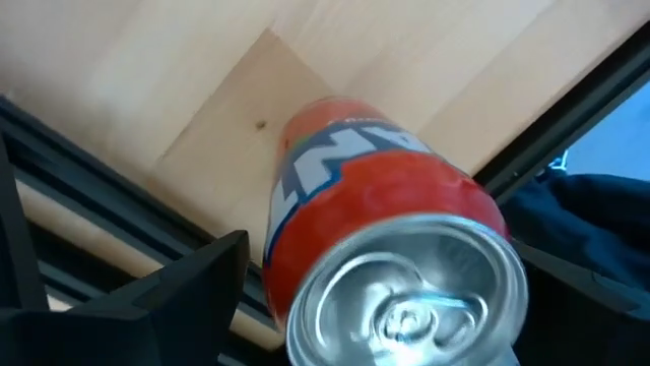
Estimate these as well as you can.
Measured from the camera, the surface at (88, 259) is 18.6cm away.
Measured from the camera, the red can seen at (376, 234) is 6.2cm away.
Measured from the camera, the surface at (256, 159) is 18.6cm away.
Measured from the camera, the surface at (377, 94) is 17.6cm away.
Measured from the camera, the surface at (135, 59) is 15.8cm away.
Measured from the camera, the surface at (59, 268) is 17.5cm away.
